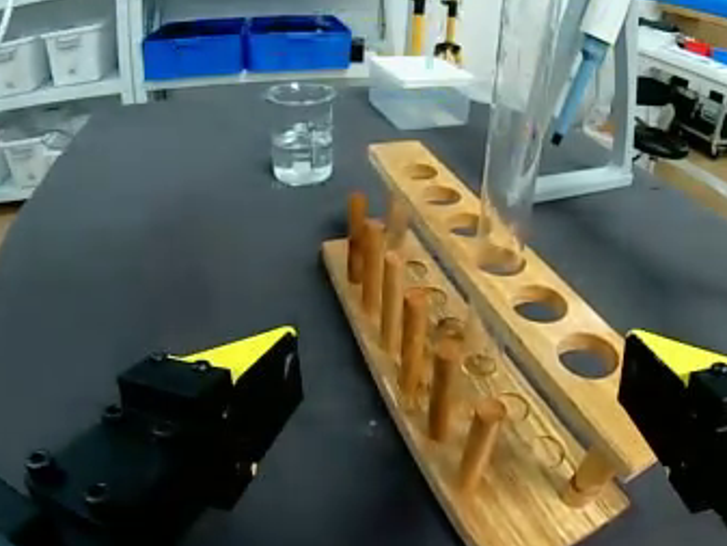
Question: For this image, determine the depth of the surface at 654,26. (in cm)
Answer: The depth is 165.8 cm.

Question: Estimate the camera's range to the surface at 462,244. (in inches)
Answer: Close to 7.8 in.

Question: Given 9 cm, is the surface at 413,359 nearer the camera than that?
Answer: nope

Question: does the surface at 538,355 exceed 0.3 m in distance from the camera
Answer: nope

